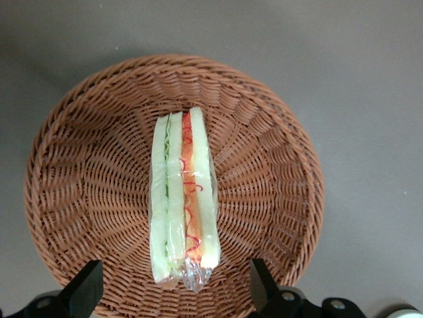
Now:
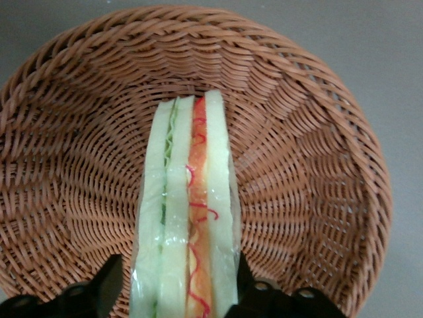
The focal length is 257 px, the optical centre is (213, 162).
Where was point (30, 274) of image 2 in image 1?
[65, 253]
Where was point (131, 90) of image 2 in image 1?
[136, 110]
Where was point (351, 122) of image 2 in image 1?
[289, 124]
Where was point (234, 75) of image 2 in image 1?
[209, 96]
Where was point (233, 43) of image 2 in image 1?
[206, 76]
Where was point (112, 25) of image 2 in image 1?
[125, 69]
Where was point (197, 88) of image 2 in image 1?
[184, 106]
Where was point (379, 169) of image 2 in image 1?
[311, 154]
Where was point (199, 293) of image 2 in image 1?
[192, 233]
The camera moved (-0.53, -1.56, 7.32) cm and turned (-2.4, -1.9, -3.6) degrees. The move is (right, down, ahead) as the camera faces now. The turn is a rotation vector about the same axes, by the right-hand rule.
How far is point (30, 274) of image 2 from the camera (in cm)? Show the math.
Match in image 1: (65, 253)
Lens distortion: small
Without the rotation = (65, 253) rotated by (2.4, 1.9, 3.6) degrees = (73, 231)
Disparity in x = 73 − 30 = 43 px
Pixels from centre = 73 − 213 = -140 px
Depth = (focal length × move right − pixels from centre × move ahead) / disparity = (257 × (-0.53) − (-140) × 7.32) / 43 = (-136.21 − (-1024.8)) / 43 = 888.59 / 43 = 20.7 cm
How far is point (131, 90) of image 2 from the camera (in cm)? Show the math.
Match in image 1: (136, 110)
Lens distortion: small
Without the rotation = (136, 110) rotated by (2.4, 1.9, 3.6) degrees = (148, 95)
Disparity in x = 148 − 131 = 17 px
Pixels from centre = 148 − 213 = -65 px
Depth = (focal length × move right − pixels from centre × move ahead) / disparity = (257 × (-0.53) − (-65) × 7.32) / 17 = (-136.21 − (-475.8)) / 17 = 339.59 / 17 = 20.0 cm
